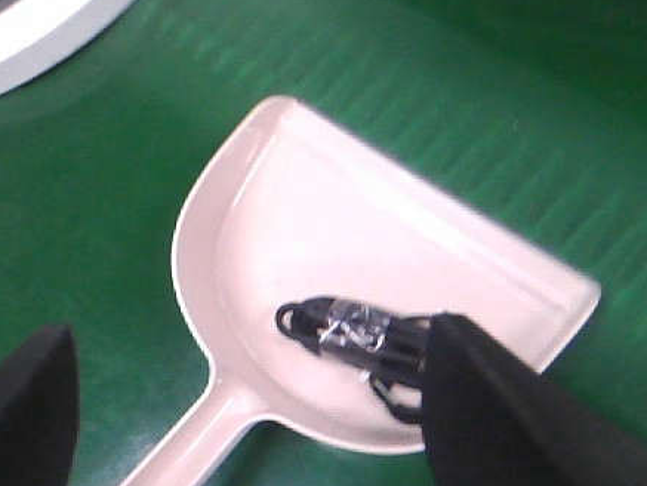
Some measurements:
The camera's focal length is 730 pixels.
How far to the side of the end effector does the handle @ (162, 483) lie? left: 4.0cm
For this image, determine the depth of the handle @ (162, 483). around 35.9cm
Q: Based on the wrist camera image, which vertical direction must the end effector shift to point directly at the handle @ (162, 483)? down
